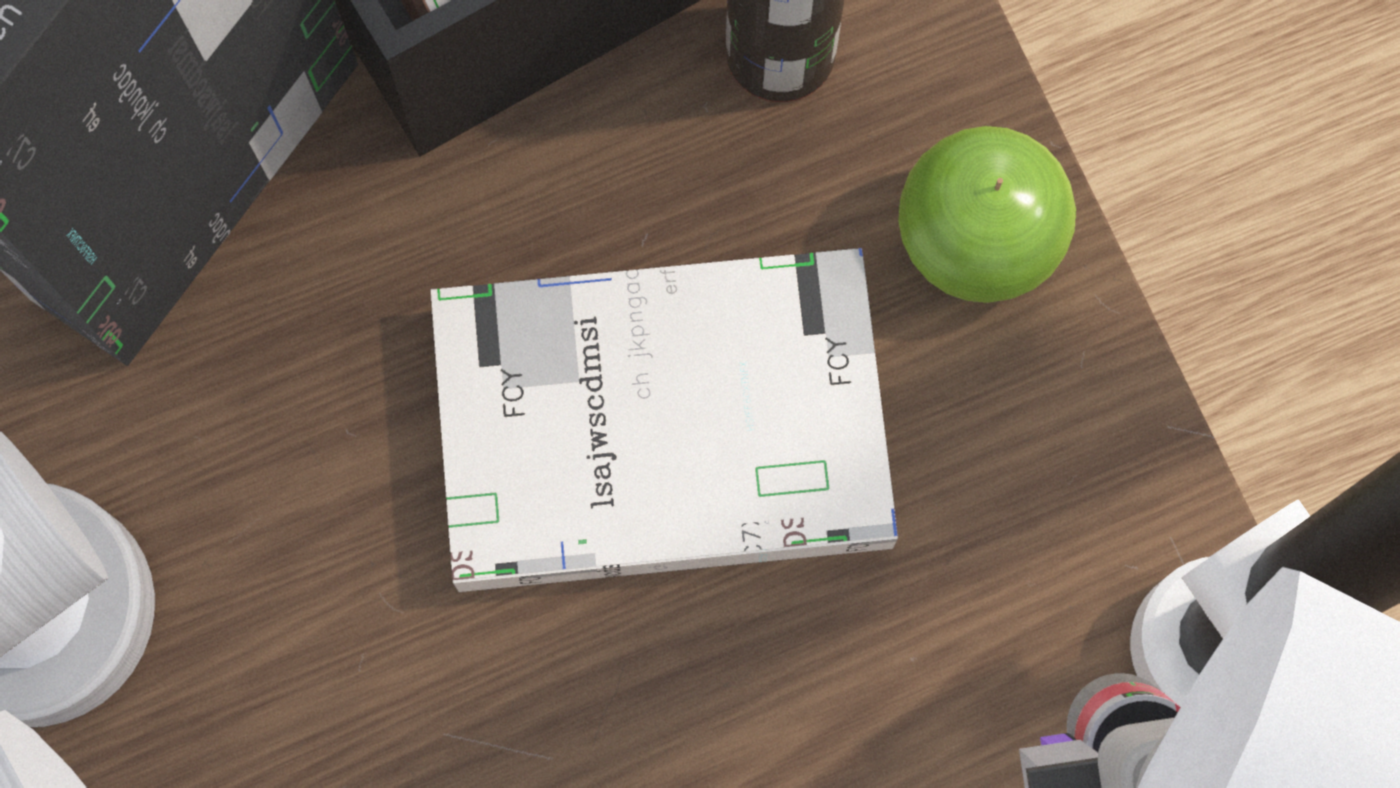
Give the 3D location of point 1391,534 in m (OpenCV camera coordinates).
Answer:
(0.220, 0.045, 0.726)

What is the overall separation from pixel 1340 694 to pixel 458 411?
703 millimetres

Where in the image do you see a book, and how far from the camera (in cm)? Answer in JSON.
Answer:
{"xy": [661, 420], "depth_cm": 102.8}

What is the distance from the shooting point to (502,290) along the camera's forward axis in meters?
1.043

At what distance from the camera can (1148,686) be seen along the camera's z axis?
0.669m

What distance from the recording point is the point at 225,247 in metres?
1.075

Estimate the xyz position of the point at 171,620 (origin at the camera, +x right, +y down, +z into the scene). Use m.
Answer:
(-0.239, 0.103, 1.032)

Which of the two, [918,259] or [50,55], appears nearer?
[50,55]

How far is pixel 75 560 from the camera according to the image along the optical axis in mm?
895

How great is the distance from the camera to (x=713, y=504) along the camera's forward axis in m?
1.019

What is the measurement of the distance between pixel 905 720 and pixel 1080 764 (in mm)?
448

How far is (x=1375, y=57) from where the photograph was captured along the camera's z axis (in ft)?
6.918

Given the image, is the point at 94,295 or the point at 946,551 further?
the point at 946,551

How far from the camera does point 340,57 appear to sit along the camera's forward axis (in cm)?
107.0

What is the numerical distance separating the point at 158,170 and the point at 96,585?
17.7 cm

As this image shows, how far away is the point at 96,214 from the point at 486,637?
0.843 feet

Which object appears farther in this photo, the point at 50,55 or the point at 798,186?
the point at 798,186

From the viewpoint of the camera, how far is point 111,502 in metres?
1.045
